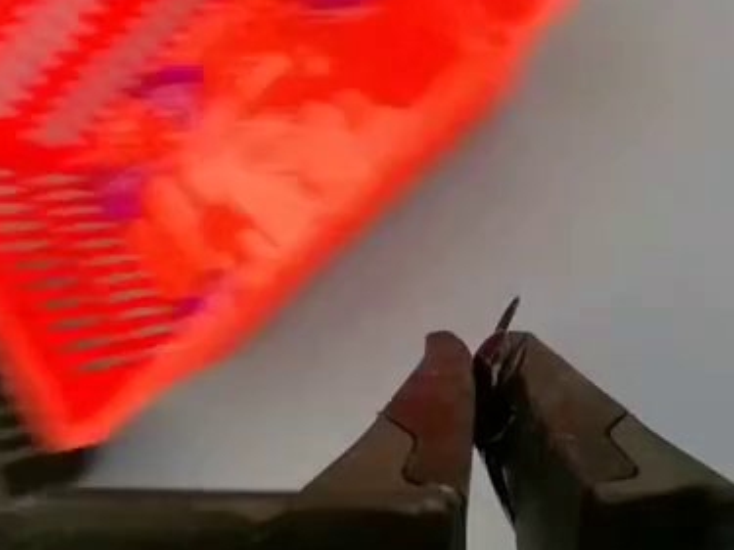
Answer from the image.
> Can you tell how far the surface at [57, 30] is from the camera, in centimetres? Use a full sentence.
Looking through the camera, the surface at [57, 30] is about 18.3 cm away.
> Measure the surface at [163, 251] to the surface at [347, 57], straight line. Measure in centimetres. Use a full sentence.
The straight-line distance between the surface at [163, 251] and the surface at [347, 57] is 8.5 cm.
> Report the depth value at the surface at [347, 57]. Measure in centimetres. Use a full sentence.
The surface at [347, 57] sits 19.1 cm from the camera.
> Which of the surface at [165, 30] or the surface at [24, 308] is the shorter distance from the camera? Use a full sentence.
In the depth comparison of the surface at [165, 30] and the surface at [24, 308], the closer one is the surface at [24, 308].
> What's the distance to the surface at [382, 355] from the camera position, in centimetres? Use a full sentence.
The camera sees the surface at [382, 355] at a depth of 18.4 cm.
